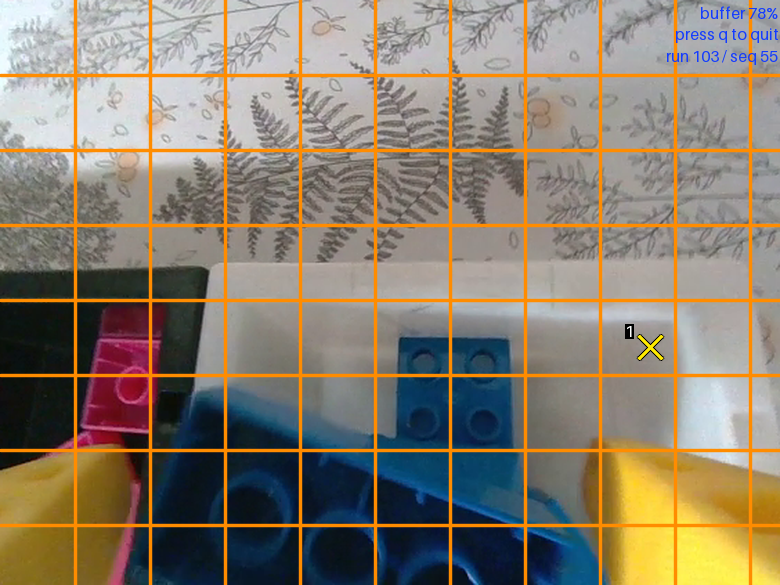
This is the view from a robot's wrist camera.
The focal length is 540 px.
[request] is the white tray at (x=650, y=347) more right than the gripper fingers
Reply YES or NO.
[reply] YES
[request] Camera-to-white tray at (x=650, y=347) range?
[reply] 129mm
